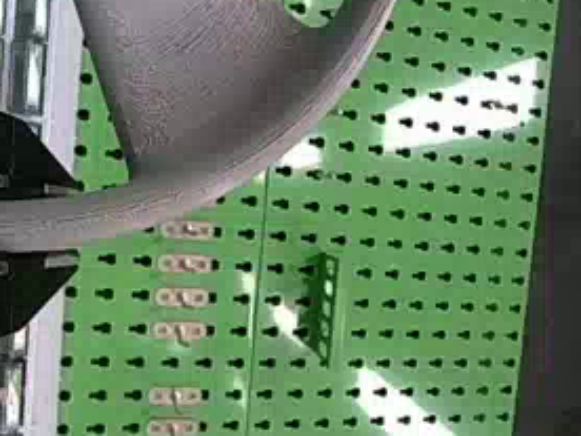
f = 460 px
Checking: how far is point (266, 285) from my camera right now? A rough figure will do.
around 69 cm
Checking: how far is point (22, 81) from my camera right now? A rough figure will do.
around 45 cm
Checking: how far is point (386, 276) from my camera right now? A rough figure will do.
around 75 cm
Checking: how far is point (133, 312) from my camera right now? A rough figure will do.
around 64 cm
